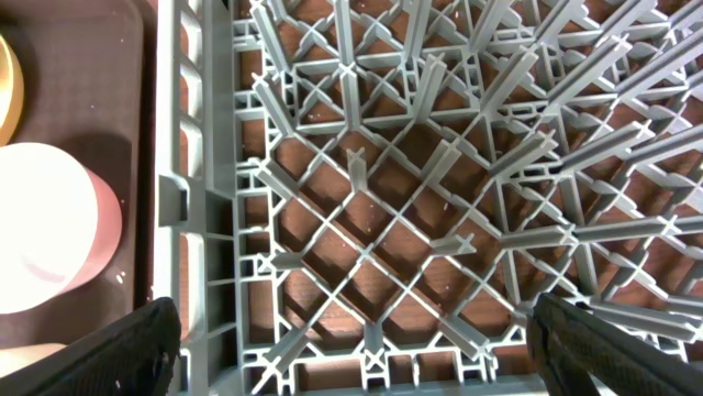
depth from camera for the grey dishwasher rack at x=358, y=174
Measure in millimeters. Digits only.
221
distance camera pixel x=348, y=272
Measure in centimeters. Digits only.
27.5
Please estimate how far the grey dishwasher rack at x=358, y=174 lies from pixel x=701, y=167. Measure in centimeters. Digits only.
26.1
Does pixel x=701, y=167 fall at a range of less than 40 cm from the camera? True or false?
true
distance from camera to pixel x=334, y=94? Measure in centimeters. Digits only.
29.7
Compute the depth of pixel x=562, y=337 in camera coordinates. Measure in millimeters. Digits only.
77
